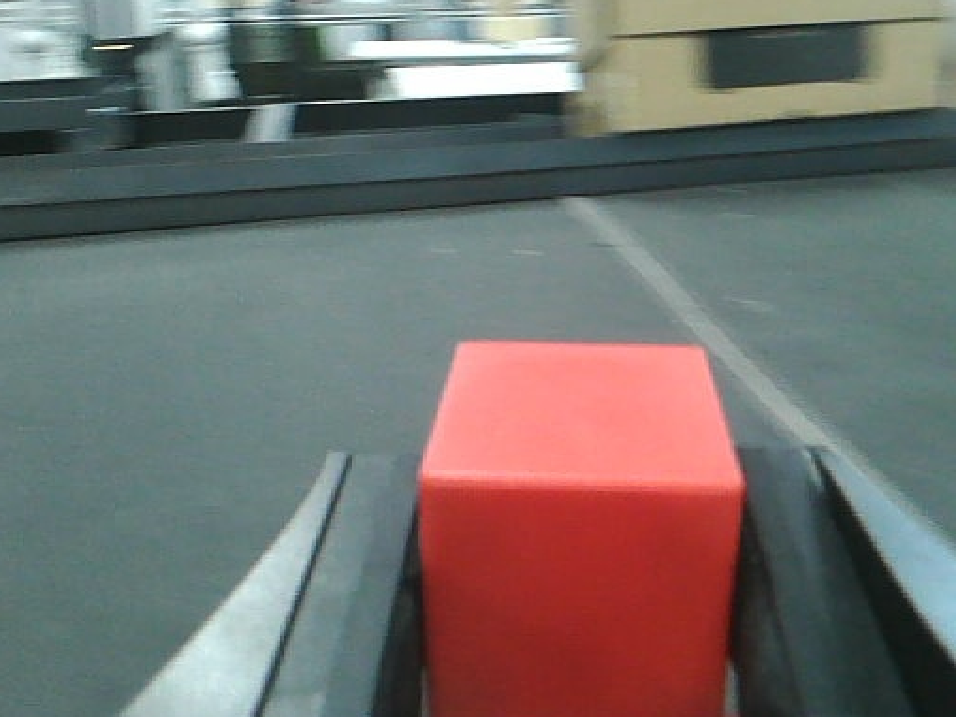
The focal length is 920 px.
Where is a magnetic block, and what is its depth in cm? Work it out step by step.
Location: (580, 478)
Opposite edges: (421, 533), (737, 541)
Span in the image = √((737 - 421)² + (541 - 533)²) = 316 px
Physical span ≈ 3.3 cm
Distance from the camera = focal length · physical span / span in the image = 920 · 3.3 / 316 = 9.6 cm
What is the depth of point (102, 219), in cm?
105.9
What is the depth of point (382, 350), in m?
0.770
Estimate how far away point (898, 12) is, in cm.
126.5
